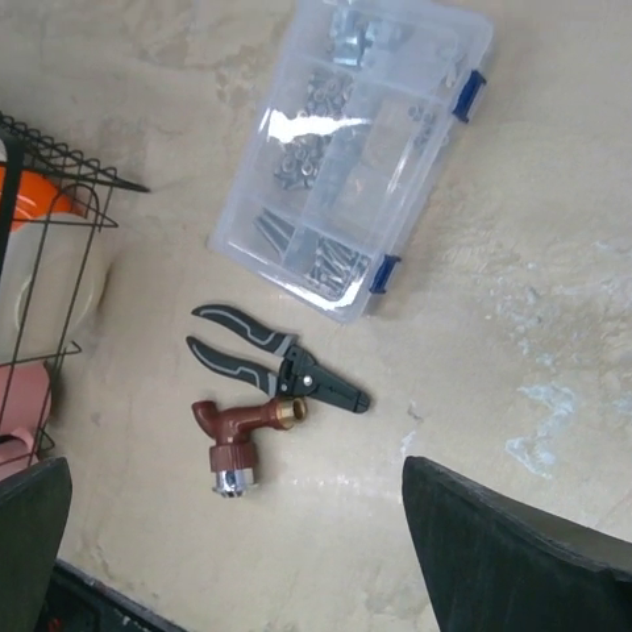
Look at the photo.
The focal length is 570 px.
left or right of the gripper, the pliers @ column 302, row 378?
Right.
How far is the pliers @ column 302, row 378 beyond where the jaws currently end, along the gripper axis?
21.6 cm.
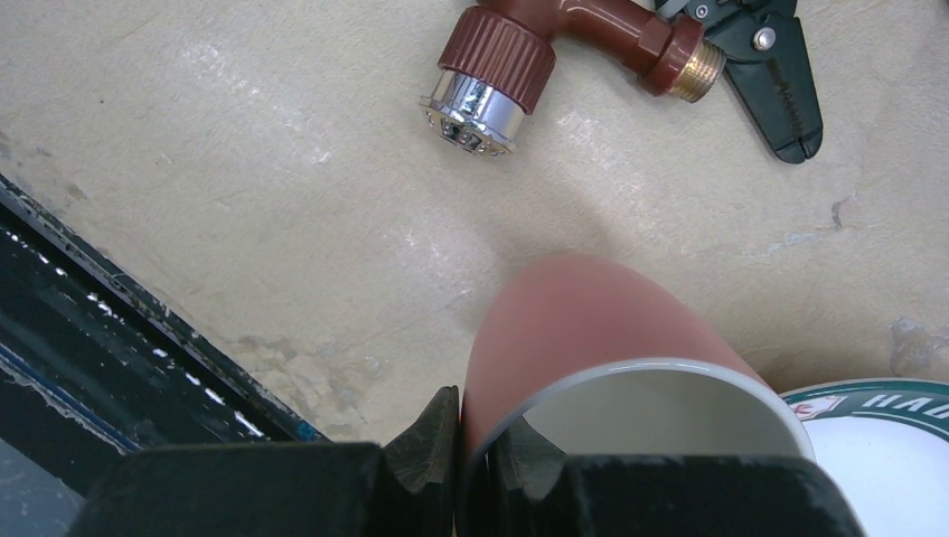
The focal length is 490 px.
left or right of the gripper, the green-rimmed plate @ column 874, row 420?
Right.
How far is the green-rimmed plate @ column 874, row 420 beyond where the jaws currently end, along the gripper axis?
1.9 cm.
